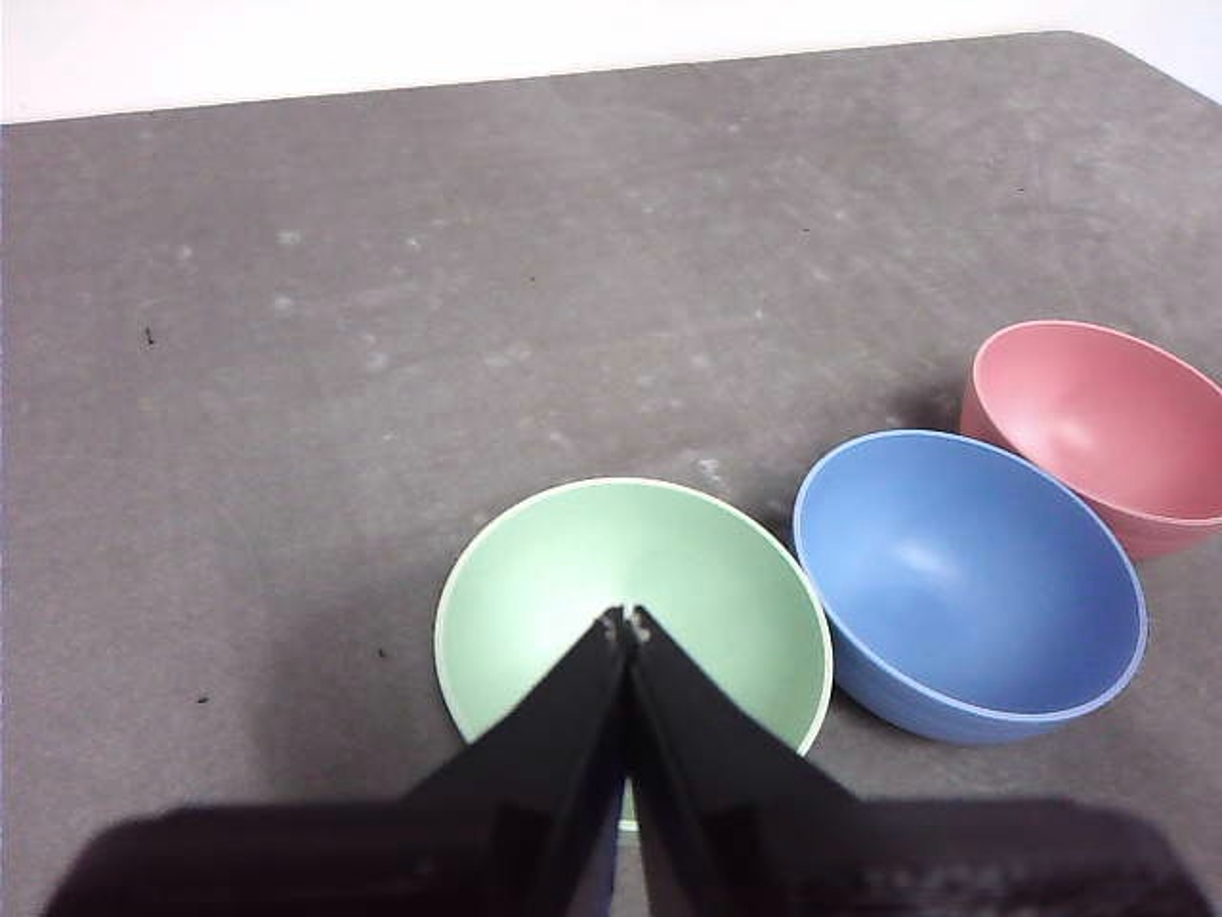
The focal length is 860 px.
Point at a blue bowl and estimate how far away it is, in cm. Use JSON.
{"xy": [982, 597], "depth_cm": 41.9}
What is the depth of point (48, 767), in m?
0.34
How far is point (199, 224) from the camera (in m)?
0.59
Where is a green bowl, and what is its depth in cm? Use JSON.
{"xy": [579, 549], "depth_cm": 38.6}
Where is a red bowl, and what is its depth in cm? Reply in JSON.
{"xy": [1096, 405], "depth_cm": 51.0}
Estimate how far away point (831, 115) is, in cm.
81.4
